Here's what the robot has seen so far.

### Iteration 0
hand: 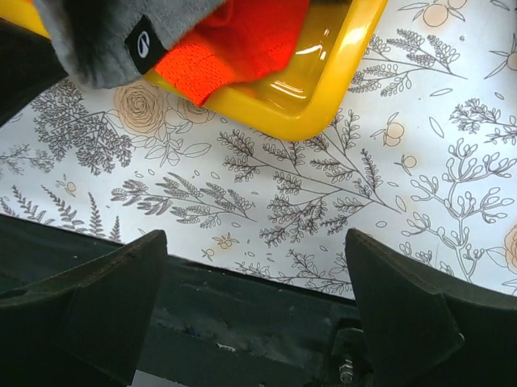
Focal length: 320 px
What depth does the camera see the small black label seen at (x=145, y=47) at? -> 129 mm
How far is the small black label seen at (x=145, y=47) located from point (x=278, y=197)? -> 116 mm
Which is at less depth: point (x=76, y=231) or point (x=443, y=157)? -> Point (x=443, y=157)
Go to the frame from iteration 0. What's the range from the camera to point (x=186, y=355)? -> 266 mm
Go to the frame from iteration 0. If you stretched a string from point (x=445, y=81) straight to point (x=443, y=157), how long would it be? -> 41 mm

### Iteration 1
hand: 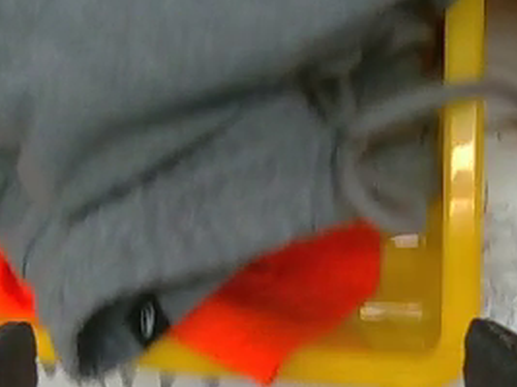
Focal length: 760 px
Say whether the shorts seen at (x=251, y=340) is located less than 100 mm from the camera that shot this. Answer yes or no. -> No
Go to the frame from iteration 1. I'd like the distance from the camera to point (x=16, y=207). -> 241 mm
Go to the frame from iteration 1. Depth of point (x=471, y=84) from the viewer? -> 235 mm
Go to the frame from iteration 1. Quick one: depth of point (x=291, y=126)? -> 220 mm
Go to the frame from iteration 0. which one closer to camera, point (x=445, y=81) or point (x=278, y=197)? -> Point (x=445, y=81)
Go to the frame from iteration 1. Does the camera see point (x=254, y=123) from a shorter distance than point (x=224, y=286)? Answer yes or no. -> Yes
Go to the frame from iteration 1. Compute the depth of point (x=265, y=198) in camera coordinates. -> 219 mm
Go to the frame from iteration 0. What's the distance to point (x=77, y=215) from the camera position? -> 249 mm
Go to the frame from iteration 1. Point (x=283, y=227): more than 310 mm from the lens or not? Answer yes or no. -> No
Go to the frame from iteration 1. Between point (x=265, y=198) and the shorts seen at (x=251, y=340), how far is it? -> 50 mm
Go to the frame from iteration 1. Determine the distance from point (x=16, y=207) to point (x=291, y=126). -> 92 mm
